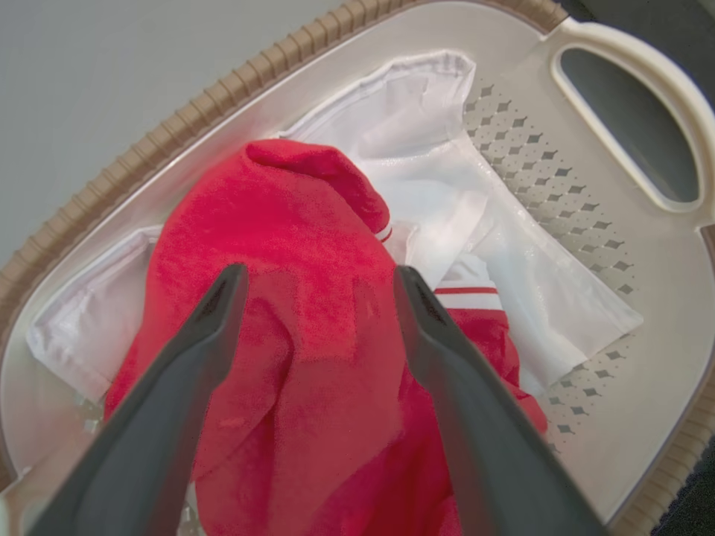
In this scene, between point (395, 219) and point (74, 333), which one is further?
point (395, 219)

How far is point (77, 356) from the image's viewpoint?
12.5 cm

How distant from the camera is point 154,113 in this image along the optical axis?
256 mm

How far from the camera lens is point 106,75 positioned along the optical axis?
0.250m

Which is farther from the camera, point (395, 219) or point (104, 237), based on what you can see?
point (395, 219)

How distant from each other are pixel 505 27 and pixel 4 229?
0.345 m

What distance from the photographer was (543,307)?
9.60 inches

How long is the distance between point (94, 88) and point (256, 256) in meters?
0.235

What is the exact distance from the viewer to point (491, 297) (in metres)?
0.235

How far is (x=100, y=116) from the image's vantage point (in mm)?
247

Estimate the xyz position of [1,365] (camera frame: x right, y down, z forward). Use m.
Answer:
(-0.116, 0.033, 0.102)

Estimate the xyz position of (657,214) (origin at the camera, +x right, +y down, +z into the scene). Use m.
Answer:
(0.155, -0.028, 0.201)

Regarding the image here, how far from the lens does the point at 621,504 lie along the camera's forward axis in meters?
0.166

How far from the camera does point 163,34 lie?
0.264 meters

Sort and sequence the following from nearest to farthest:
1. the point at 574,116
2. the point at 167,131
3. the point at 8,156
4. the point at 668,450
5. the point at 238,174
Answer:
the point at 167,131
the point at 238,174
the point at 668,450
the point at 574,116
the point at 8,156

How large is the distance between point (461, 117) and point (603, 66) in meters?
0.076

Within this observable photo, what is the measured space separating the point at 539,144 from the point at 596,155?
31 mm

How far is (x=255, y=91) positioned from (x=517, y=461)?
140mm

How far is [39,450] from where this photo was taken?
108 millimetres

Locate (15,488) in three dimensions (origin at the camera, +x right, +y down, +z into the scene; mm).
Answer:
(-103, 68, 94)

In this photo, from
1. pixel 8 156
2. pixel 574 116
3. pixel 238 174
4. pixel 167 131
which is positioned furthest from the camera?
pixel 8 156

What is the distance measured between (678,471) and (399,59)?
223 mm

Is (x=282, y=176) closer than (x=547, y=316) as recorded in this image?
Yes
